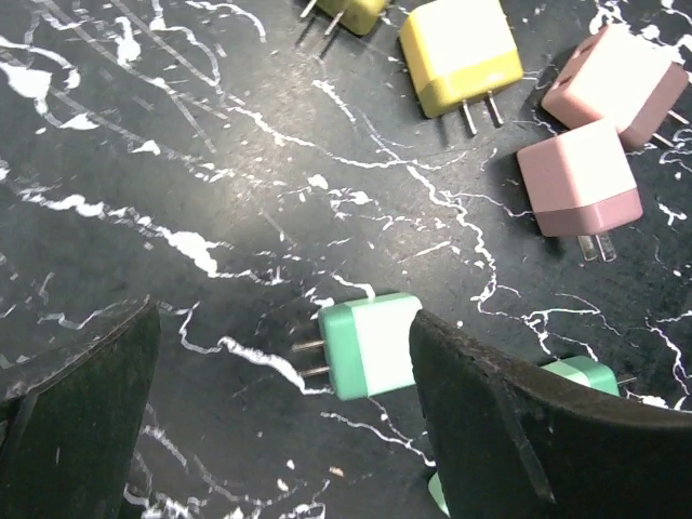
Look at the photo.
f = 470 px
[request] If a tool must reach the pink plug located at x=579, y=178 from the side facing the yellow plug located at x=457, y=43, is that right or left, from the camera's view?
[reply] left
[request] Suppose a haze effect is added that grows stronger toward the top of the picture; which of the yellow plug located at x=457, y=43 or the pink plug located at x=579, y=178 looks hazier?
[reply] the yellow plug
[request] Tap the yellow plug located at x=457, y=43 on its side nearest the pink plug located at x=579, y=178. Does it scoot right or left as the camera sees it?
[reply] left
